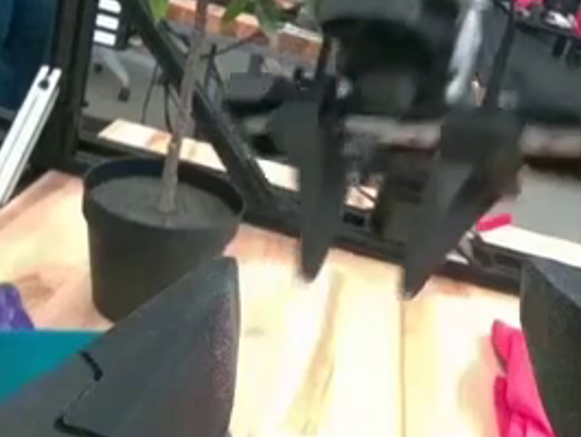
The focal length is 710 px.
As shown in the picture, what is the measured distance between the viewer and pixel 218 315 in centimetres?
8.9

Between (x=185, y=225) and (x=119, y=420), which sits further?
(x=185, y=225)

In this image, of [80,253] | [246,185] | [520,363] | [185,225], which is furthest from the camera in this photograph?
[246,185]

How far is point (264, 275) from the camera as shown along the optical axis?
2.153 feet

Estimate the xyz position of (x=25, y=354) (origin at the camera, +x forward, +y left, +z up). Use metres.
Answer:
(0.413, 0.147, -0.075)

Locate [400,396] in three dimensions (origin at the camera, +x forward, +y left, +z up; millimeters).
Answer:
(542, -83, -132)

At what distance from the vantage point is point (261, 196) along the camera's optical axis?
2.417ft

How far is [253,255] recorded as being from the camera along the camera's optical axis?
26.82 inches

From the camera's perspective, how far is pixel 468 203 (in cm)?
29.6

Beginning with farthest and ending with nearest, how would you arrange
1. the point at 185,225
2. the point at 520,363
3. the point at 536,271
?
1. the point at 520,363
2. the point at 185,225
3. the point at 536,271

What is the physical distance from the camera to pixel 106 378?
70 millimetres

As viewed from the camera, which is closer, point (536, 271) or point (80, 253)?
point (536, 271)

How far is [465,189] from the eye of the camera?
0.30 m

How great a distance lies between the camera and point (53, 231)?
0.64 m

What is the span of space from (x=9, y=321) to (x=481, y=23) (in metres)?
0.35

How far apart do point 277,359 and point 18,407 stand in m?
0.49

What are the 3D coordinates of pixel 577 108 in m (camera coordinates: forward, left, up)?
(0.295, -0.122, 0.046)

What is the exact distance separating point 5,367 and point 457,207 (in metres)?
0.27

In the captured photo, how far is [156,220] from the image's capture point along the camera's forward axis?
1.722 feet

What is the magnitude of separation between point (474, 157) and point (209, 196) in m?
0.32

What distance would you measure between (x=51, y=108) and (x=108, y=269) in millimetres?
250

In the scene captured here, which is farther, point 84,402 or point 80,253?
point 80,253

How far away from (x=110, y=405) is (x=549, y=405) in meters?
0.06
